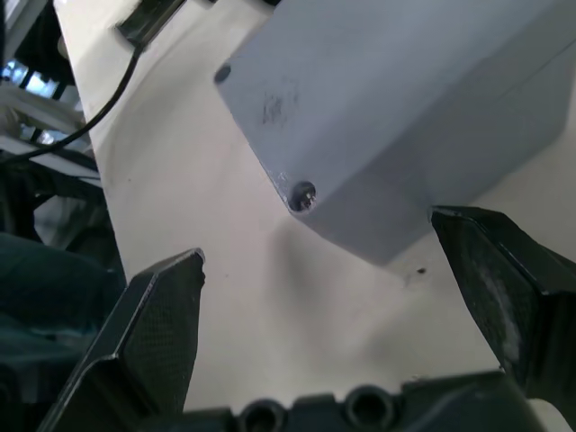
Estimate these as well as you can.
Query: Let me know the depth of point (276, 183). No need to be exact.
Result: 9 cm
Query: Point (484, 251) vs point (119, 103), which is nearer the lens?
Result: point (484, 251)
Query: please estimate depth for point (411, 76)
No need to be exact.
Result: 7 cm
Query: How far back from the lens is point (500, 310)? No need to be exact.
Result: 7 cm
Query: Report the depth value at point (325, 59). No need to be exact.
Result: 9 cm
Query: How far is point (484, 251) from point (119, 103)? No need to be exact.
Result: 26 cm
Query: Looking at this photo, what's the depth of point (309, 171)? No need to be exact.
Result: 8 cm
